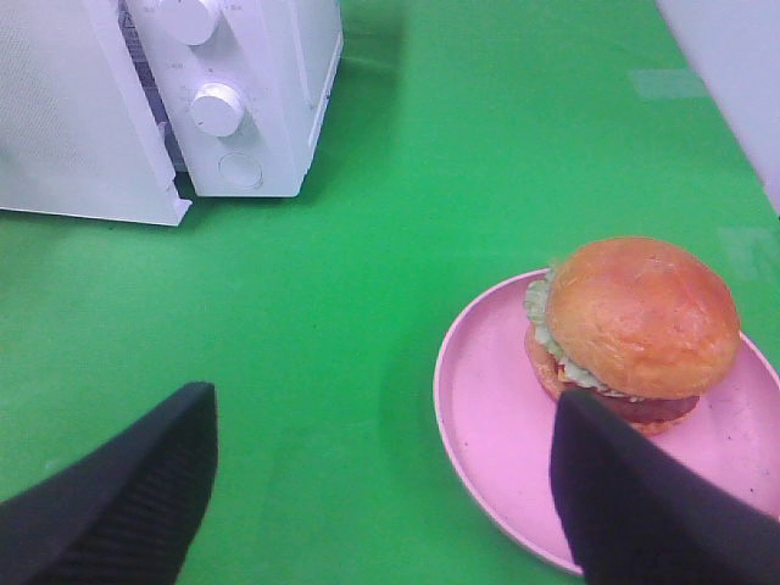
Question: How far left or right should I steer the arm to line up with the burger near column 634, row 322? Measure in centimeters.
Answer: For the burger near column 634, row 322: 13.3 centimeters to the right.

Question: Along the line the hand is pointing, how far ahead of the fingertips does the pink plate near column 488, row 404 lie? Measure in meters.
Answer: 0.236 meters from the fingertips.

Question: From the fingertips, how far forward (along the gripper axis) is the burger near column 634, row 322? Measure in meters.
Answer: 0.190 meters.

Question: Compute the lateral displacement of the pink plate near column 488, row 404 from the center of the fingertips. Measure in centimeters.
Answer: I'd say 6.8 centimeters to the right.

